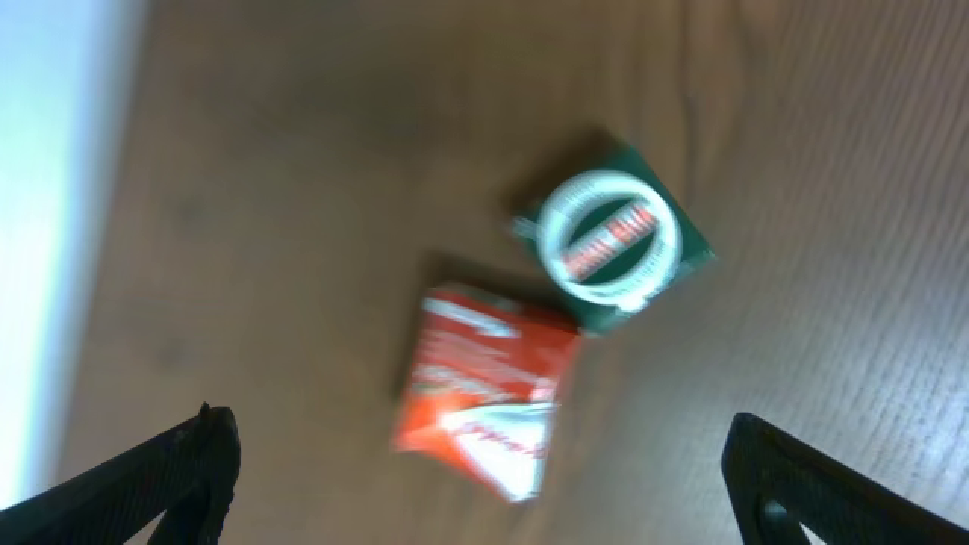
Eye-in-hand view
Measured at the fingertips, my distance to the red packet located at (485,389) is 130mm.
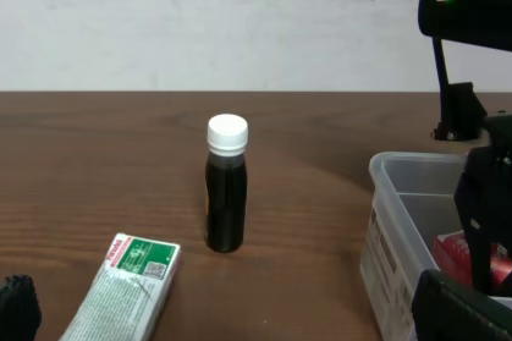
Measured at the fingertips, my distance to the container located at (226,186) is 207mm.
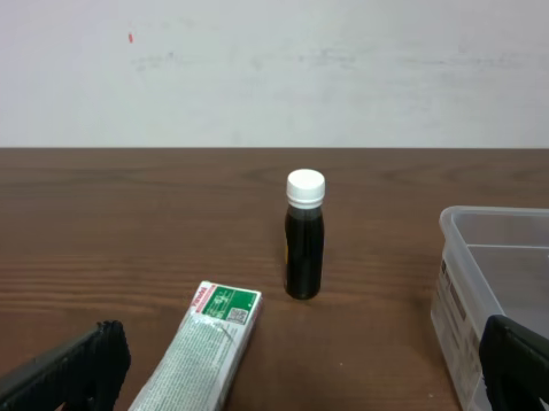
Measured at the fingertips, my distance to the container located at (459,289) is 180mm.
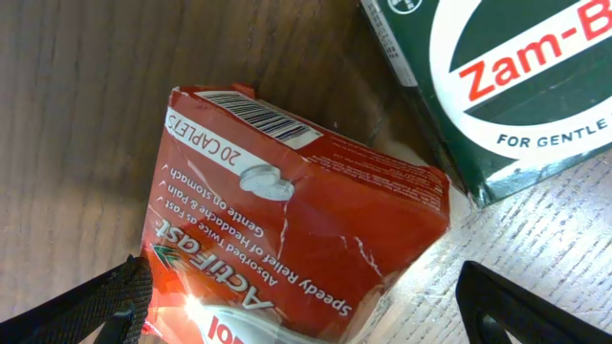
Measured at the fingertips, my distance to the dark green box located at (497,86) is 74mm.
